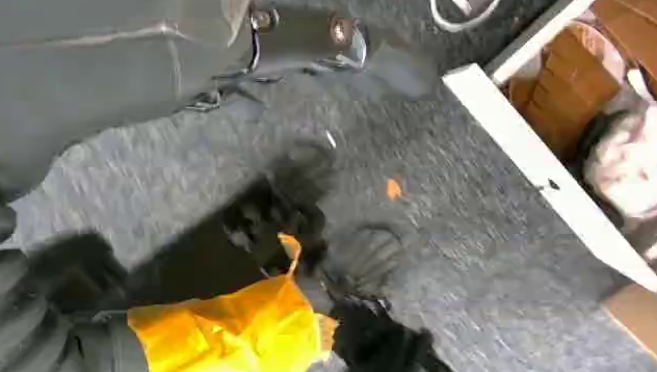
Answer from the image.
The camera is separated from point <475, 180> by 21.5 inches.
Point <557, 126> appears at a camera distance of 19.6 inches.
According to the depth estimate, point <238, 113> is 21.6 inches from the camera.
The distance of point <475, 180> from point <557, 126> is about 4.2 inches.
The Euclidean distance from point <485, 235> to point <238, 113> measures 13.4 inches.
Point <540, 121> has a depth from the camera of 19.6 inches.
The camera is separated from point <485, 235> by 21.9 inches.
